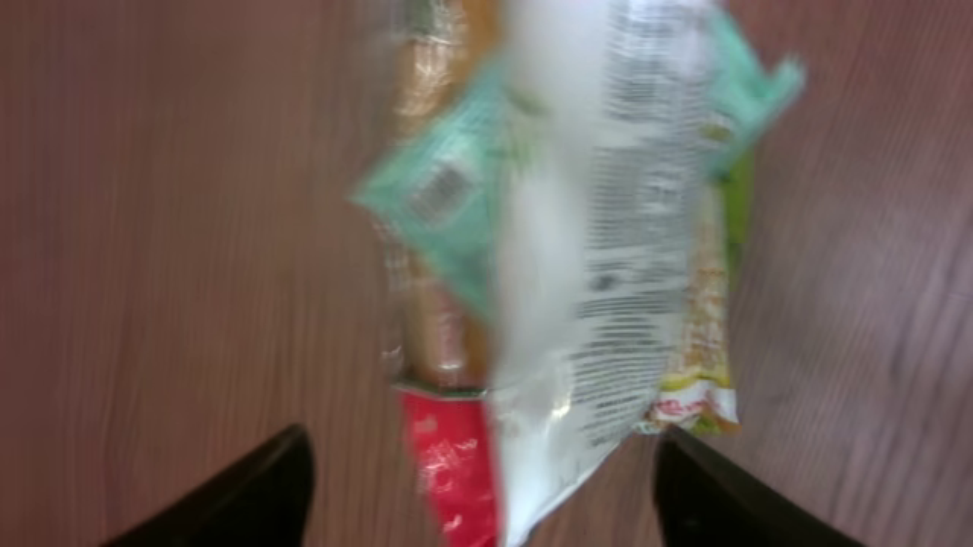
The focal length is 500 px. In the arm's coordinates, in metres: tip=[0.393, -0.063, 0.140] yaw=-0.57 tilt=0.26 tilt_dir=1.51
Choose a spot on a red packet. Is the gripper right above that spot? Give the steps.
Red packet: pixel (449, 455)
Going straight down, the gripper lands at: (508, 345)
Offset right in the picture ≈ -0.024 m
Offset up in the picture ≈ -0.055 m
Picture right, in the arm's axes = (cos(yaw), sin(yaw)) = (cos(-0.57), sin(-0.57)) = (0.842, -0.540)
Picture up, in the arm's axes = (-sin(yaw), cos(yaw)) = (0.540, 0.842)
Move = offset right × picture right + offset up × picture up = -0.024 × (0.842, -0.540) + (-0.055) × (0.540, 0.842) = (-0.050, -0.033) m
Target = tip + move = (0.393, -0.063) + (-0.050, -0.033) = (0.343, -0.096) m
Length of the move = √((-0.050)² + (-0.033)²) = 0.060 m
Lined up (within 0.02 m)? 0.060 ≥ 0.02, so no
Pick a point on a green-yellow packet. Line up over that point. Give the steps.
Green-yellow packet: pixel (700, 379)
Going straight down, the gripper lands at: (508, 345)
Offset right in the picture ≈ 0.071 m
Offset up in the picture ≈ -0.025 m
Picture right, in the arm's axes = (cos(yaw), sin(yaw)) = (cos(-0.57), sin(-0.57)) = (0.842, -0.540)
Picture up, in the arm's axes = (-sin(yaw), cos(yaw)) = (0.540, 0.842)
Move = offset right × picture right + offset up × picture up = 0.071 × (0.842, -0.540) + (-0.025) × (0.540, 0.842) = (0.046, -0.059) m
Target = tip + move = (0.393, -0.063) + (0.046, -0.059) = (0.439, -0.122) m
Length of the move = √(0.046² + (-0.059)²) = 0.075 m
Already lined up (within 0.02 m)? 0.075 ≥ 0.02, so no
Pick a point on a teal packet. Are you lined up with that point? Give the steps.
Teal packet: pixel (455, 152)
Going straight down, the gripper lands at: (508, 345)
Offset right in the picture ≈ -0.020 m
Offset up in the picture ≈ 0.059 m
Picture right, in the arm's axes = (cos(yaw), sin(yaw)) = (cos(-0.57), sin(-0.57)) = (0.842, -0.540)
Picture up, in the arm's axes = (-sin(yaw), cos(yaw)) = (0.540, 0.842)
Move = offset right × picture right + offset up × picture up = -0.020 × (0.842, -0.540) + 0.059 × (0.540, 0.842) = (0.015, 0.060) m
Target = tip + move = (0.393, -0.063) + (0.015, 0.060) = (0.408, -0.003) m
Length of the move = √(0.015² + 0.060²) = 0.062 m
Lined up (within 0.02 m)? 0.062 ≥ 0.02, so no
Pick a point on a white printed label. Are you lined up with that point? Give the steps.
White printed label: pixel (624, 260)
Going straight down, the gripper lands at: (508, 345)
Offset right in the picture ≈ 0.034 m
Offset up in the picture ≈ 0.027 m
Picture right, in the arm's axes = (cos(yaw), sin(yaw)) = (cos(-0.57), sin(-0.57)) = (0.842, -0.540)
Picture up, in the arm's axes = (-sin(yaw), cos(yaw)) = (0.540, 0.842)
Move = offset right × picture right + offset up × picture up = 0.034 × (0.842, -0.540) + 0.027 × (0.540, 0.842) = (0.043, 0.004) m
Target = tip + move = (0.393, -0.063) + (0.043, 0.004) = (0.436, -0.059) m
Length of the move = √(0.043² + 0.004²) = 0.043 m
Lined up (within 0.02 m)? 0.043 ≥ 0.02, so no
